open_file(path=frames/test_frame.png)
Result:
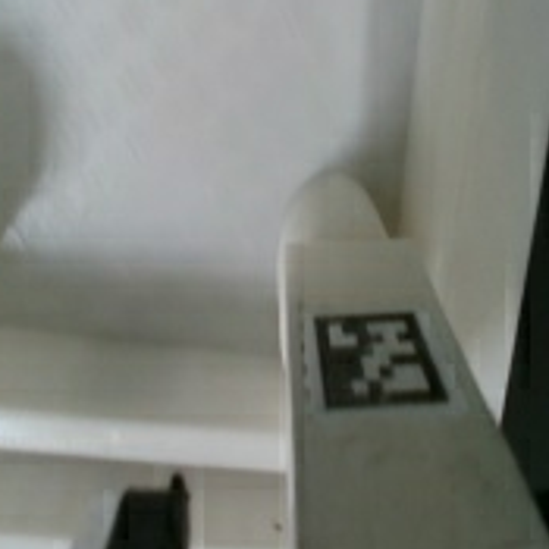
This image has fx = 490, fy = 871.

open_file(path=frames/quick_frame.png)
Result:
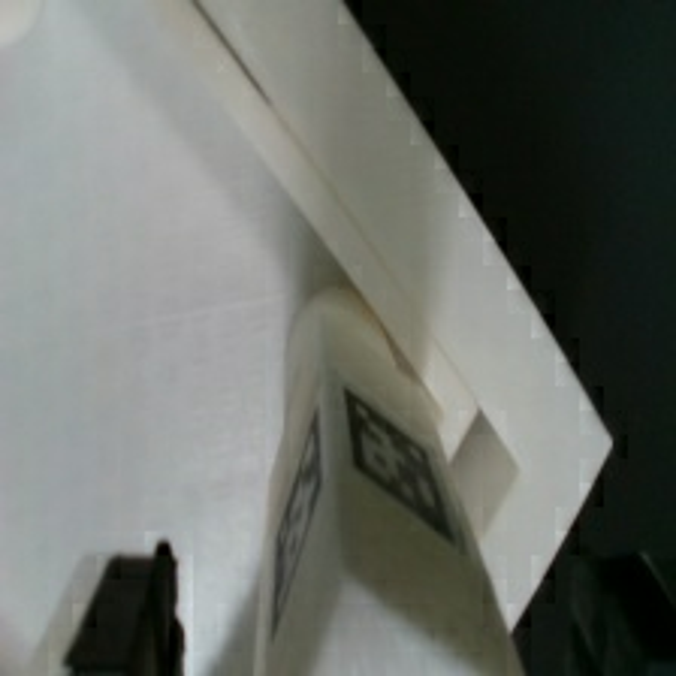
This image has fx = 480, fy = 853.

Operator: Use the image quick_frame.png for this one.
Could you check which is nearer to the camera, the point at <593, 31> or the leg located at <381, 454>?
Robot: the leg located at <381, 454>
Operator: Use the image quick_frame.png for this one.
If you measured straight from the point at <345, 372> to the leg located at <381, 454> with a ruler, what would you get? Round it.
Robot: 2 cm
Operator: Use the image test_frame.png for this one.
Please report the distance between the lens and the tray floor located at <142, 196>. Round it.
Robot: 14 cm
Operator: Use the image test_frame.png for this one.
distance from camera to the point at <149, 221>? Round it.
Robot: 14 cm
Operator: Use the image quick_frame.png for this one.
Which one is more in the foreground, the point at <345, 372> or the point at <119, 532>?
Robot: the point at <345, 372>
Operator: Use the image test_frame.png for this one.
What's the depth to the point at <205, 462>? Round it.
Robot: 13 cm
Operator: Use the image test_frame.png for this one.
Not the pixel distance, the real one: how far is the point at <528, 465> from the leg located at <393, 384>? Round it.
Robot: 12 cm
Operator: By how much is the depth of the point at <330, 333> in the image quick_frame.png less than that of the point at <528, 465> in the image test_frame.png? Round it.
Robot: 6 cm
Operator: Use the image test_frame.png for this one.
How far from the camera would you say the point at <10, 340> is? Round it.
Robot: 15 cm
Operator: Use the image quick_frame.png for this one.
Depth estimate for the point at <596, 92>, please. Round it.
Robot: 14 cm
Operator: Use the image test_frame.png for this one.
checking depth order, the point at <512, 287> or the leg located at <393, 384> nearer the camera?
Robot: the leg located at <393, 384>
